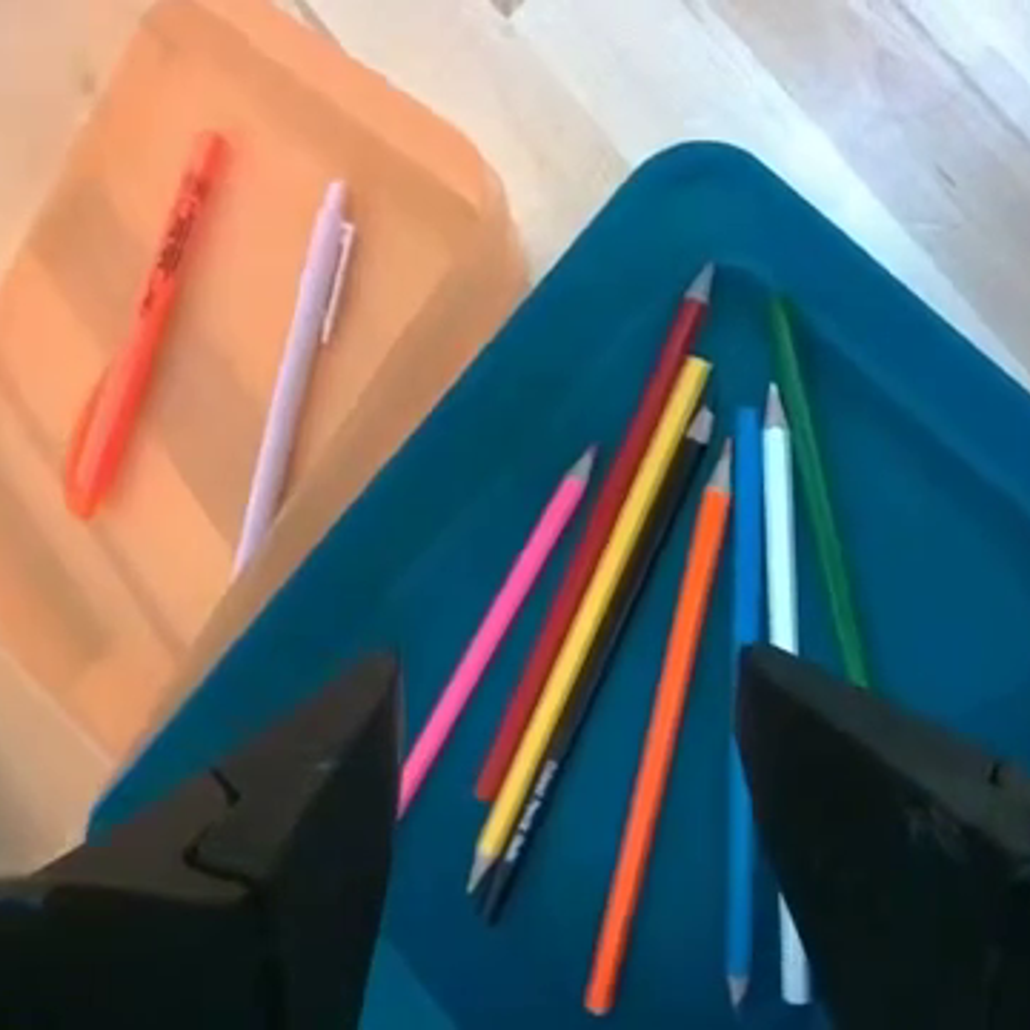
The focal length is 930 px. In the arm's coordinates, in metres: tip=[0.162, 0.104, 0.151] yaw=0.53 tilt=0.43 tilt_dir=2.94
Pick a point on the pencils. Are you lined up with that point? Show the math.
Pencils: at (682, 642)
Spot straight below the gripper: (700, 547)
Gap right in the image ≈ -0.005 m
Gap up in the image ≈ -0.027 m
Image right, in the arm's axes = (cos(yaw), sin(yaw)) = (cos(0.53), sin(0.53)) = (0.863, 0.506)
Image up, in the arm's axes = (-sin(yaw), cos(yaw)) = (-0.506, 0.863)
Move = gap right × image right + gap up × image up = -0.005 × (0.863, 0.506) + (-0.027) × (-0.506, 0.863) = (0.009, -0.026) m
Target = tip + move = (0.162, 0.104) + (0.009, -0.026) = (0.171, 0.078) m
Length of the move = √(0.009² + (-0.026)²) = 0.028 m
Lined up (within 0.02 m)? 0.028 ≥ 0.02, so no
